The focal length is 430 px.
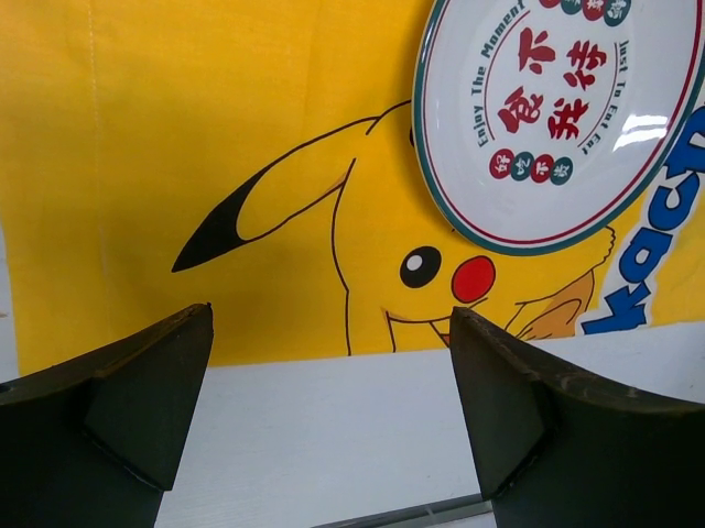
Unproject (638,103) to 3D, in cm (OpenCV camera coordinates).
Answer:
(19.1, -10.7, 27.7)

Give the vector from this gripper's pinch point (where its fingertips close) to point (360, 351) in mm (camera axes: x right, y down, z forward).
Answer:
(17, 40, 146)

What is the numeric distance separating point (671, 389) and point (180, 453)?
52.5 cm

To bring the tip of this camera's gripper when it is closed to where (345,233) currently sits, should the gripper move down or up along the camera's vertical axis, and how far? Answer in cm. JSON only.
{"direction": "up", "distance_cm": 3.7}

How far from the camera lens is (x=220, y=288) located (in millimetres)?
244

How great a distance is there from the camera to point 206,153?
0.211 m

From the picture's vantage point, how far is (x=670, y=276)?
370 mm

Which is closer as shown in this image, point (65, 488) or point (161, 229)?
point (65, 488)

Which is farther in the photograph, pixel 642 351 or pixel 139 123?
pixel 642 351

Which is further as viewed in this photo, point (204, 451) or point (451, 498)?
point (451, 498)

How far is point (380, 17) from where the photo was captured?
210mm

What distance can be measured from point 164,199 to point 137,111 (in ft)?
0.139

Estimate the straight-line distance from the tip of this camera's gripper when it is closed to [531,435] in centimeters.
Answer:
8.0

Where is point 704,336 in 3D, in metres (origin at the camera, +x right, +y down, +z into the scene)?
(0.364, 0.069, 0.432)

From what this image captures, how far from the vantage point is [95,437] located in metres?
0.082

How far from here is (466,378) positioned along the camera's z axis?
0.131 metres

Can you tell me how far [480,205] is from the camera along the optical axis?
0.265 meters

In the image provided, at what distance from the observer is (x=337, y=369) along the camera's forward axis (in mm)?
297

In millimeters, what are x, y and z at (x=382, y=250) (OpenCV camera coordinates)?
(24, -11, 268)

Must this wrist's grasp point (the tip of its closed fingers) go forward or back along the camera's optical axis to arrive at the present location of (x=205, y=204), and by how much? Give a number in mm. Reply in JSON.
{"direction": "forward", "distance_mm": 72}

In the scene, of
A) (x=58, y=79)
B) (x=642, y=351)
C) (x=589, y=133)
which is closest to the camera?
(x=58, y=79)

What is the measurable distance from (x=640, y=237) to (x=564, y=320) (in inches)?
3.46

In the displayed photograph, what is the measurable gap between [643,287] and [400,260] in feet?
0.782

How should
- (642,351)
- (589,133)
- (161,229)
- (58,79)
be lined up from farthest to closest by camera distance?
1. (642,351)
2. (589,133)
3. (161,229)
4. (58,79)

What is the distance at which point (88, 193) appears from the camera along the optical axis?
0.202 m

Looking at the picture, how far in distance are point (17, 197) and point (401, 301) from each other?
216mm

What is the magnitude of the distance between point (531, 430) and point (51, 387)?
3.53 inches
